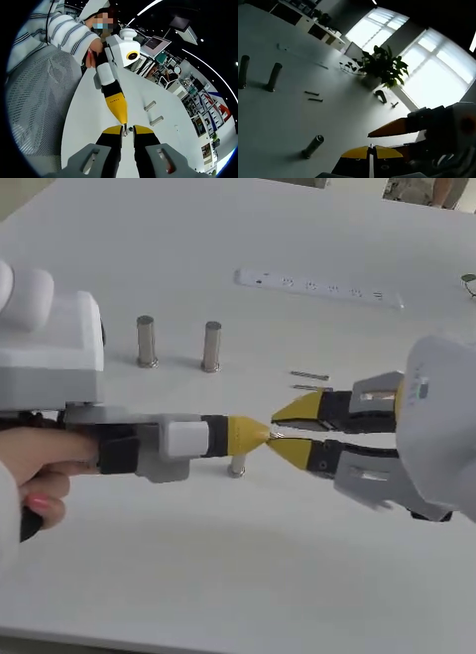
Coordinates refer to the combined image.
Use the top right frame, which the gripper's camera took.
Query: Which is farther out, the spare cotter pins at [315, 99] or the point at [461, 63]?
Result: point at [461, 63]
Query: Which is more close to camera, the point at [417, 67] or the point at [440, 78]?
Result: point at [440, 78]
Query: I want to know how far the point at [440, 63] is from the camera. In m, please.
Result: 2.00
Query: Relative to the camera, is the point at [333, 102] nearer than the point at [329, 34]?
Result: yes
Query: i need the depth for the point at [312, 98]
In m, please.
Result: 0.31
Query: How far are the spare cotter pins at [315, 99] and the point at [333, 102] from each other? In m, please.
Result: 0.08
